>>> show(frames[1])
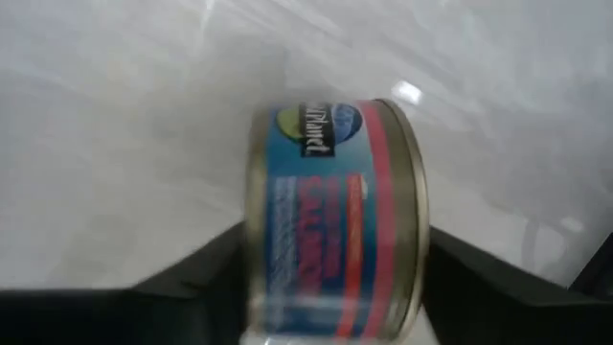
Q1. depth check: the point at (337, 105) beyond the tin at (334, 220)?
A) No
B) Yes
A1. B) Yes

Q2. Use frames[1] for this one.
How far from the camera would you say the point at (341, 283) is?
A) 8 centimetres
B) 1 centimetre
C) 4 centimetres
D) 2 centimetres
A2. A) 8 centimetres

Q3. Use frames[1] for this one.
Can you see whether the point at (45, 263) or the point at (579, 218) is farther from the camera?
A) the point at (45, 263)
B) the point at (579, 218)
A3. B) the point at (579, 218)

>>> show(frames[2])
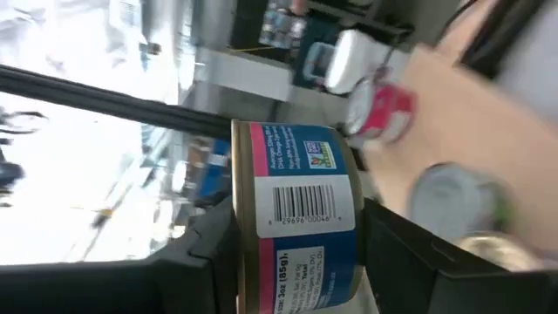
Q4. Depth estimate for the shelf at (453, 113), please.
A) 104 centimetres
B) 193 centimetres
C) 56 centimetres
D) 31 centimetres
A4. D) 31 centimetres

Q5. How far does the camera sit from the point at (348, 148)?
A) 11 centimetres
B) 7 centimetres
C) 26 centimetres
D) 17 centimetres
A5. A) 11 centimetres

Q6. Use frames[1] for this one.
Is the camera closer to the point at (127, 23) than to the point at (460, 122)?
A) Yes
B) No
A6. A) Yes

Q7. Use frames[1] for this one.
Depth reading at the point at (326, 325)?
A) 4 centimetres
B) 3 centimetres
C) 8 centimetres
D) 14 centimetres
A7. C) 8 centimetres

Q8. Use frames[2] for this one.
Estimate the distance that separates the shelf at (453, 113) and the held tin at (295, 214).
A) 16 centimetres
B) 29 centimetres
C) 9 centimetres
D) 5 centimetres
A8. B) 29 centimetres

